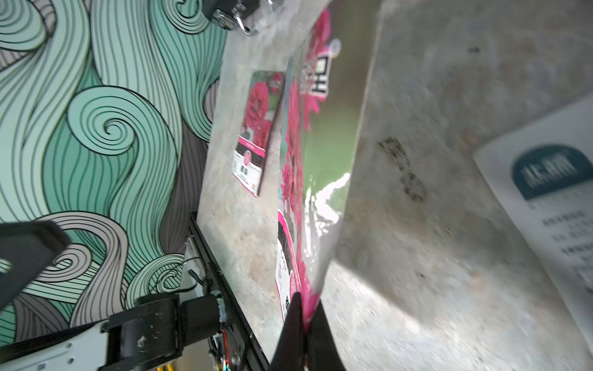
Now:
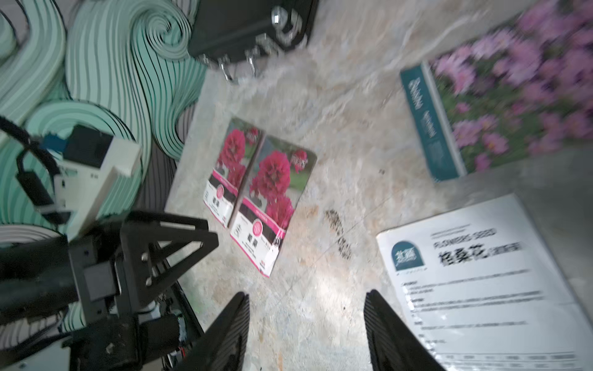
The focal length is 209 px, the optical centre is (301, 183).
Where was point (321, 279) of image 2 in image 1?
[380, 238]
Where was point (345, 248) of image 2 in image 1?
[414, 186]
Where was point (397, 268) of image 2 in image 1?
[530, 196]
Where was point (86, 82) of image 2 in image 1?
[114, 66]
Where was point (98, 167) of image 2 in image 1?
moved
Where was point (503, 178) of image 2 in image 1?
out of view
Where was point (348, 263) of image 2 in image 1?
[423, 208]
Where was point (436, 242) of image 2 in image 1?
out of view
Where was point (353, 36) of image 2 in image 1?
out of view
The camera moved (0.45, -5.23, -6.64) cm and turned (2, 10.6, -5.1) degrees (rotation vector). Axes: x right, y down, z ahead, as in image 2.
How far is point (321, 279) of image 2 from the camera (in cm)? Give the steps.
Match in image 1: (380, 238)
Lens distortion: small, but non-square pixels can throw off triangulation
Estimated depth ~ 23.9 cm
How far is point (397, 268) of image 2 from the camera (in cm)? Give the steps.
Match in image 1: (530, 196)
Lens distortion: small
Without the rotation = (530, 196) rotated by (-2, -10.6, 5.1) degrees = (457, 216)
Shift in x = 457 - 397 = 60 px
Pixels from centre = 457 - 301 = 156 px
Depth = (focal length * move right - pixels from centre * move ahead) / shift = (209 * 0.45 - 156 * (-6.64)) / 60 = (94.05 - (-1035.84)) / 60 = 1129.89 / 60 = 18.8 cm
